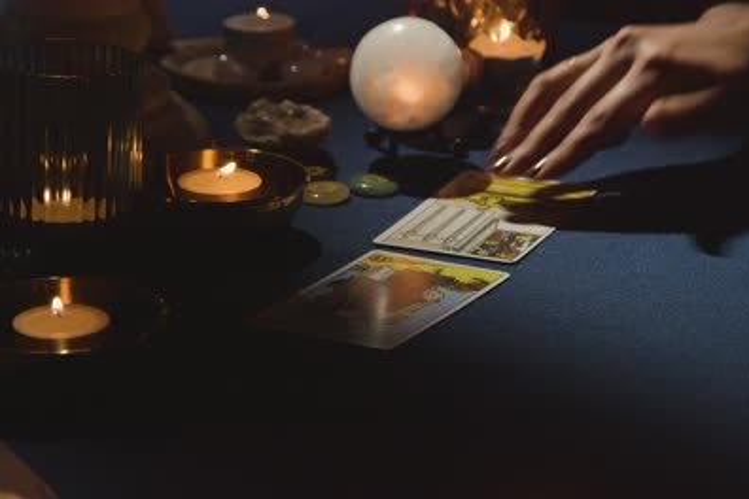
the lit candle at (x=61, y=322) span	3.8cm
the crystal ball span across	6.1cm
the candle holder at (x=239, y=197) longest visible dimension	6.6cm
